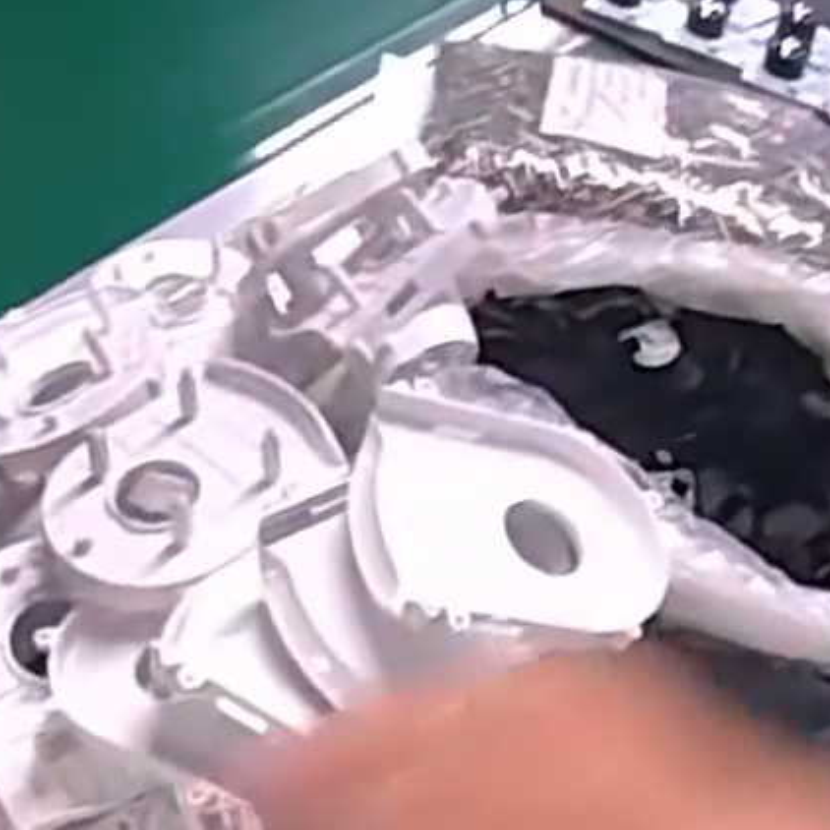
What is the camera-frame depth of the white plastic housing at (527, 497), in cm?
38.6
